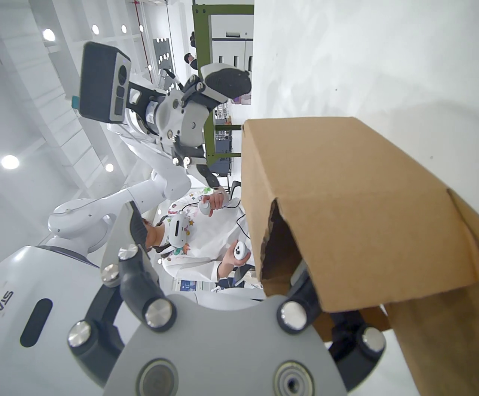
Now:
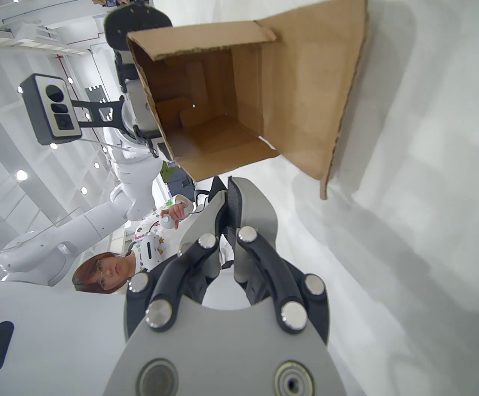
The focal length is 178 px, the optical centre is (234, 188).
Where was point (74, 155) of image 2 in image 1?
hidden
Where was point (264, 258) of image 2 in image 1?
moved
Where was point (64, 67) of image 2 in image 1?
[138, 14]
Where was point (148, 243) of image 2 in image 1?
[178, 221]
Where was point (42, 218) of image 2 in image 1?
[91, 153]
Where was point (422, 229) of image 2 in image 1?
out of view
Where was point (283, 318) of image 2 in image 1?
on the gripper
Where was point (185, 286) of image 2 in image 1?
on the gripper
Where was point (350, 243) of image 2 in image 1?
out of view
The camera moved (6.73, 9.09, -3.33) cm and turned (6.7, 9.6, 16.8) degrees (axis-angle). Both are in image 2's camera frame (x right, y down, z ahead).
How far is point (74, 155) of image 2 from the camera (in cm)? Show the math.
Match in image 1: hidden, so can't triangulate
Depth by eye ≈ 501.5 cm
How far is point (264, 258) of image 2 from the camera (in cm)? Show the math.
Match in image 1: it moved, so can't triangulate
Depth by eye ≈ 7.3 cm
